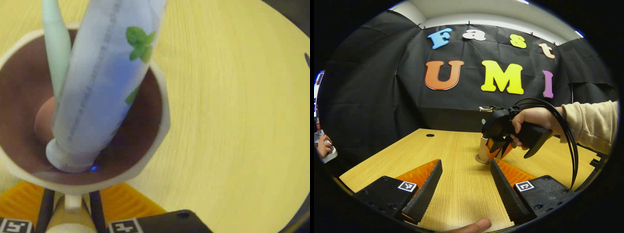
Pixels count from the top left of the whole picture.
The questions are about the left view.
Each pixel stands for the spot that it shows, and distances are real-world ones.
Q: Distance from the spot at pixel <61, 217> to the spot at pixel <202, 34>?
A: 0.289m
Q: Give me the direct distance from the spot at pixel <141, 160> to the spot at pixel <174, 53>.
A: 0.192m
Q: How far are the spot at pixel <167, 28> and the spot at pixel <49, 194> from each other?
A: 0.247m
Q: I need to know which is nearer the camera, the spot at pixel <49, 194> or the spot at pixel <202, 34>.
A: the spot at pixel <49, 194>
Q: Of the spot at pixel <61, 217> and the spot at pixel <167, 28>, which one is farther from the camera?
A: the spot at pixel <167, 28>
Q: Is the spot at pixel <174, 53> nearer the camera than the spot at pixel <50, 205> is?
A: nope
